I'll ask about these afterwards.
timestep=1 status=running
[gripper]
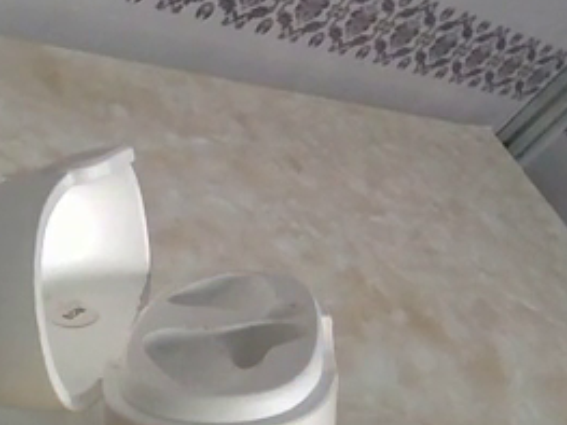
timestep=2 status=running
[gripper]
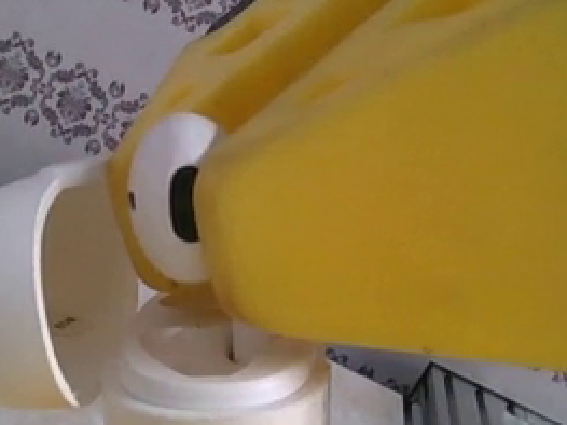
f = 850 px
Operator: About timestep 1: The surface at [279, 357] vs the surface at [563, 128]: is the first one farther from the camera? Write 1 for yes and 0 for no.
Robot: 0
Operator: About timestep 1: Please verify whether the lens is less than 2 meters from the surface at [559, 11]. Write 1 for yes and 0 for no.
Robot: 1
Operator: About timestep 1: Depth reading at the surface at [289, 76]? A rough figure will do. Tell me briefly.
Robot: I'd say 0.69 meters.
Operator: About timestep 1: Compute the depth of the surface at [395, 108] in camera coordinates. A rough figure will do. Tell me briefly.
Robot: I'd say 0.82 meters.
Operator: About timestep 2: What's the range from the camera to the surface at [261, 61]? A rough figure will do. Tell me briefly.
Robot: Maybe 0.09 meters.
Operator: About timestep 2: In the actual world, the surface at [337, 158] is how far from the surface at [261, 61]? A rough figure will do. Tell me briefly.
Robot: Close to 0.03 meters.
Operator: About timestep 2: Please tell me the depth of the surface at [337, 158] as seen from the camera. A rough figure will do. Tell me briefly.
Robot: 0.07 meters.
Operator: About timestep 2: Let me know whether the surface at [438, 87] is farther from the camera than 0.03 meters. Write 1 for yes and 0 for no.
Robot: 1
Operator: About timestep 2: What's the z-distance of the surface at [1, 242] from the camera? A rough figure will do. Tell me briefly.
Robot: The surface at [1, 242] sits about 0.08 meters away.
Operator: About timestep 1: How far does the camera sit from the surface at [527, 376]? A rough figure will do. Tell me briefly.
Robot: 0.61 meters from the camera.
